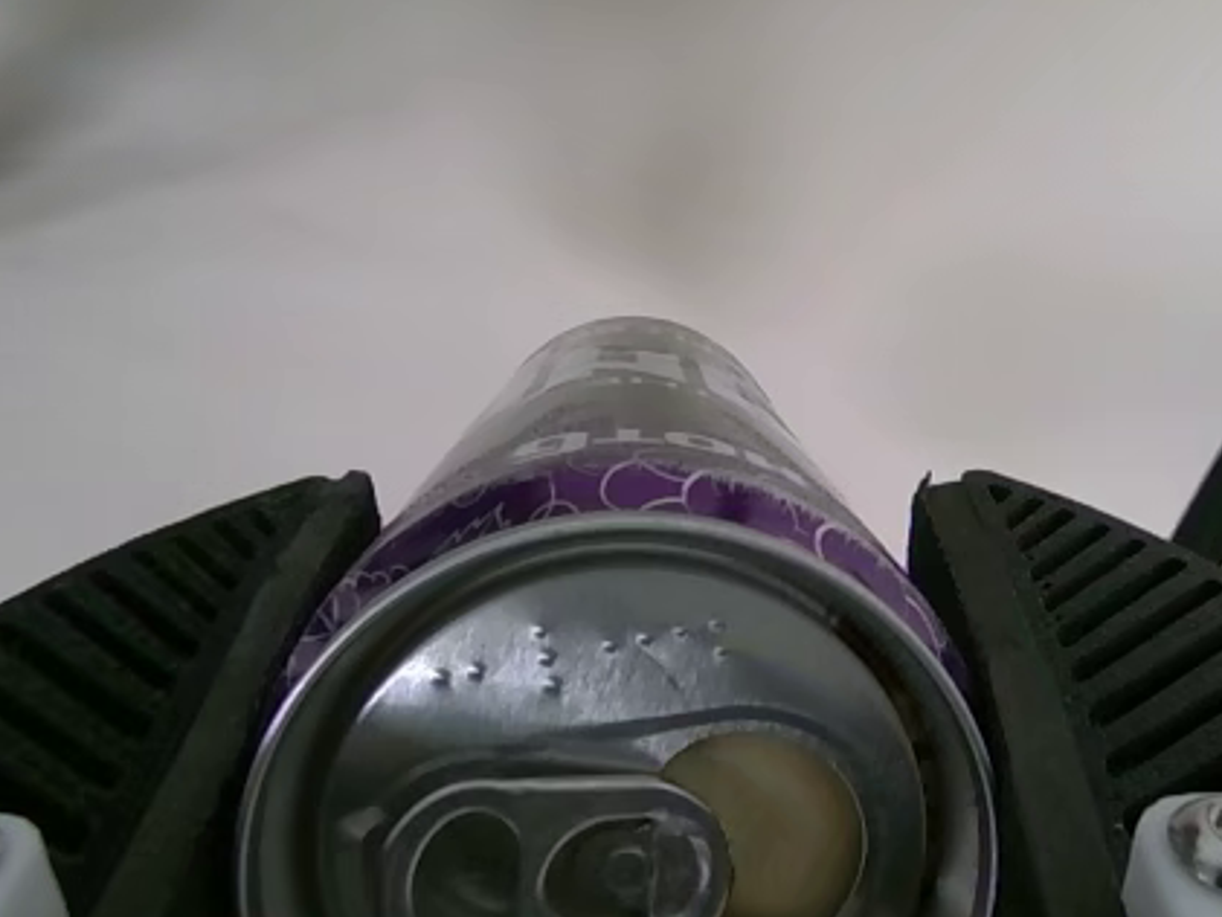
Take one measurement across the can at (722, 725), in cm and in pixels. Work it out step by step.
Physical size ≈ 5.0 cm
Endpoints: (271, 725), (970, 725)
Apparent size = 970 − 271 = 699 px
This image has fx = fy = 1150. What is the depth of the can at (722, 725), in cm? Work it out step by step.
Depth = focal length × physical size / apparent size = 1150 × 5.0 / 699 = 8.2 cm
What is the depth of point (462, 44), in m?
0.318
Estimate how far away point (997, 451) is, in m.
0.335
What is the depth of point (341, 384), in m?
0.317
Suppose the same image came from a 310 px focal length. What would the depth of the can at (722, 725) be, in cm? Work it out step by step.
Depth = focal length × physical size / apparent size = 310 × 5.0 / 699 = 2.2 cm
